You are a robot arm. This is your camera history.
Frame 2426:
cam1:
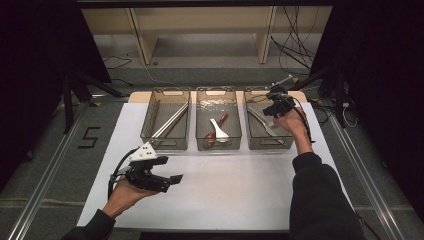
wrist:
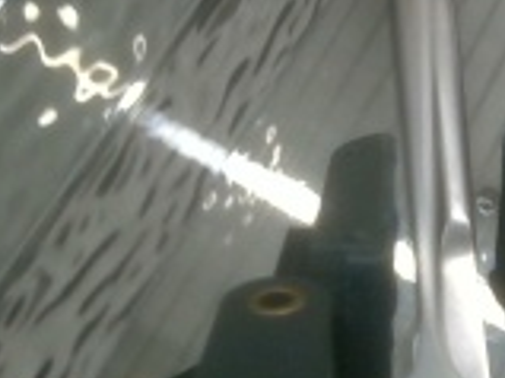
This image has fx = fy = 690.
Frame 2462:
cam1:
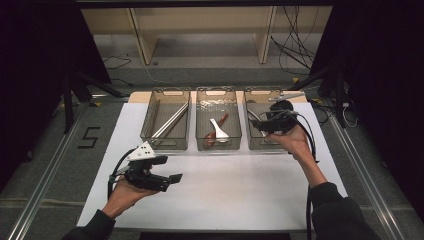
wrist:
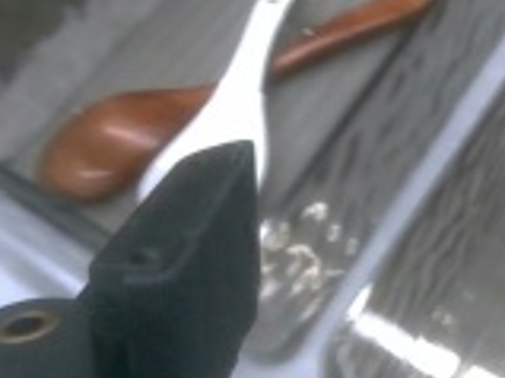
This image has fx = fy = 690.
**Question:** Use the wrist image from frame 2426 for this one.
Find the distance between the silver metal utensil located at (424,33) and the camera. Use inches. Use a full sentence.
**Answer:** The camera sees the silver metal utensil located at (424,33) at a depth of 8.4 inches.

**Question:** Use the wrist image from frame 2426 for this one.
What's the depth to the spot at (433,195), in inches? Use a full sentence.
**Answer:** Seen from the camera, the spot at (433,195) lies at a depth of 7.8 inches.

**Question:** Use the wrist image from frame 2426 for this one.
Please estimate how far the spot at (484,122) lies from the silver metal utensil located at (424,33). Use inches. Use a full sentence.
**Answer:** The distance separating the spot at (484,122) and the silver metal utensil located at (424,33) is roughly 1.4 inches.

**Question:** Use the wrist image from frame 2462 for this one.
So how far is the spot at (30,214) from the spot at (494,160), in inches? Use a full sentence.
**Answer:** The straight-line distance between the spot at (30,214) and the spot at (494,160) is 7.2 inches.

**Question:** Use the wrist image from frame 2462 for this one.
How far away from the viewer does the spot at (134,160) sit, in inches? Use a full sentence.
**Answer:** Looking through the camera, the spot at (134,160) is about 11.0 inches away.

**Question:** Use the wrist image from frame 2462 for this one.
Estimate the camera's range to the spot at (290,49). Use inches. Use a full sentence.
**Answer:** The spot at (290,49) sits 11.4 inches from the camera.

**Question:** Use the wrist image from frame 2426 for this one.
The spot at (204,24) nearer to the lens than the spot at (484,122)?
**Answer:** yes

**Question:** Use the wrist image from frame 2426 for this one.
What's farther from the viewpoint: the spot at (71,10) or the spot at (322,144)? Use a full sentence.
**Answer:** When the spot at (71,10) and the spot at (322,144) are compared by camera distance, the farther is the spot at (322,144).

